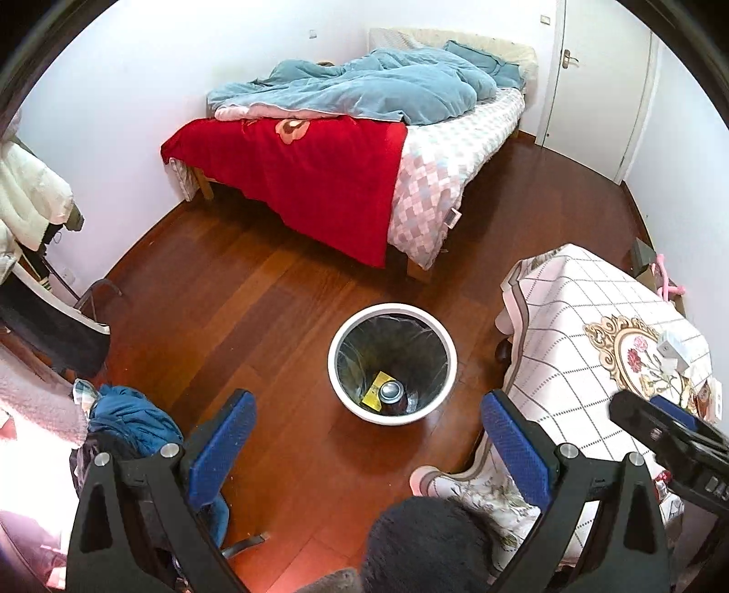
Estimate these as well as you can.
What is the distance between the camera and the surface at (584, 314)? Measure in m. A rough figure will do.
around 0.37 m
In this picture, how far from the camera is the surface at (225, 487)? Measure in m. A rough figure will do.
around 0.59 m
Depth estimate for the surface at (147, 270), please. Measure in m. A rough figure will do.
around 1.09 m
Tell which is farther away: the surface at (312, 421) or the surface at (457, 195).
the surface at (312, 421)
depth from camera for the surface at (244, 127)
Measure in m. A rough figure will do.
around 0.82 m
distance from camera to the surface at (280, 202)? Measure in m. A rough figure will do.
around 0.92 m
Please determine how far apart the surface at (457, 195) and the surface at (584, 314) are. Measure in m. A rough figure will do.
around 0.39 m
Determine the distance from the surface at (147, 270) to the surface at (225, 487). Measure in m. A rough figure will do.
around 1.12 m
